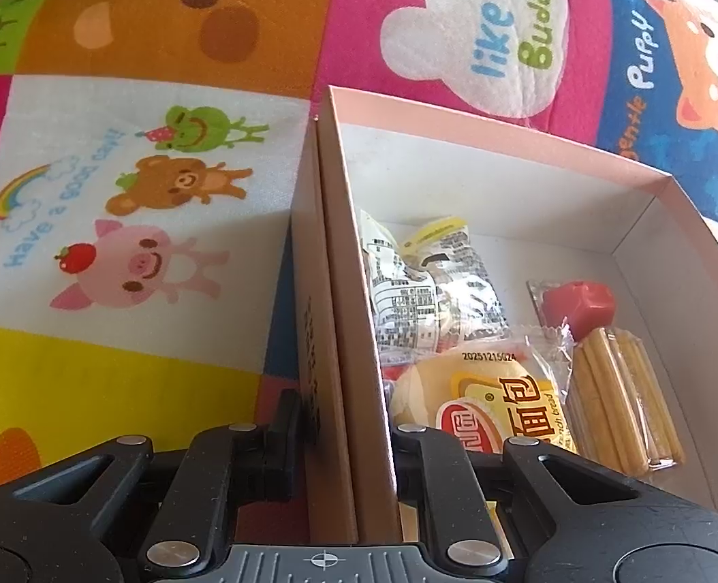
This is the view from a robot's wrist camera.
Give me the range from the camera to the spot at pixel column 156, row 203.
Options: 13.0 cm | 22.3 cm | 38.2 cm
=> 22.3 cm
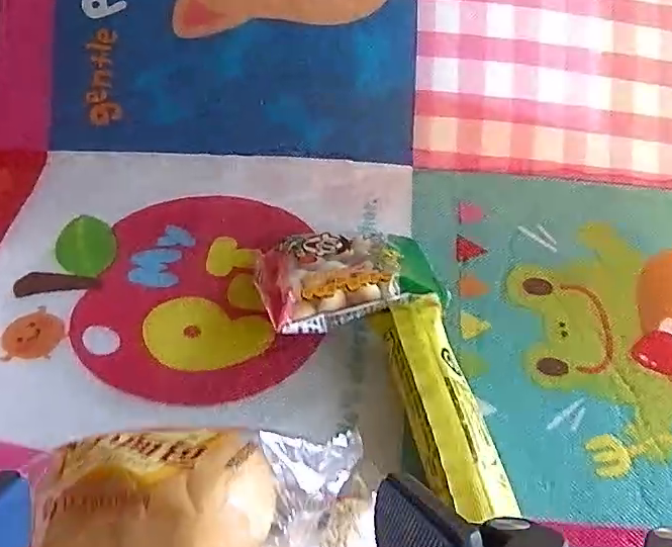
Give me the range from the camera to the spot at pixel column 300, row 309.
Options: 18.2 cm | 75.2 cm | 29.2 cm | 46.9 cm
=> 29.2 cm
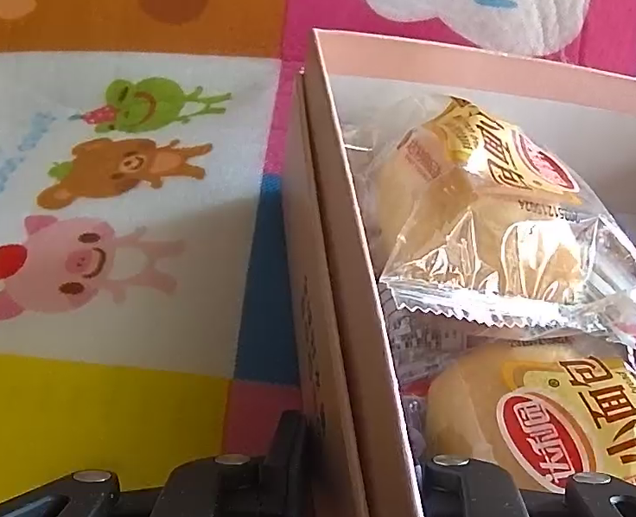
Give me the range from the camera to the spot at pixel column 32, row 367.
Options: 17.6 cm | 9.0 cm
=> 17.6 cm
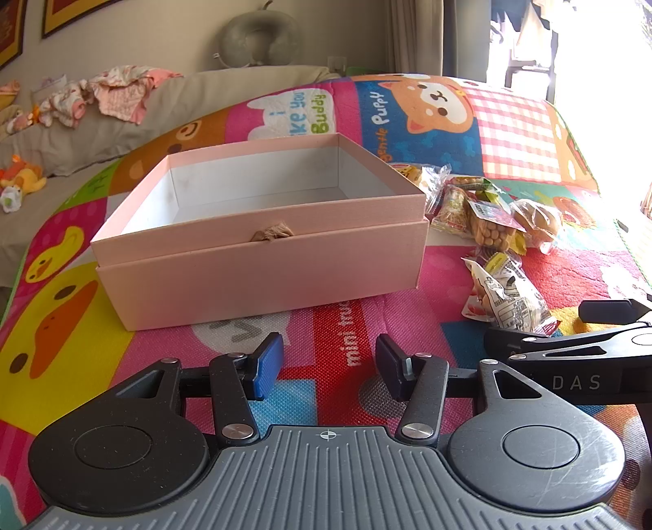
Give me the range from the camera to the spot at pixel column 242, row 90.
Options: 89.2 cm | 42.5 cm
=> 89.2 cm
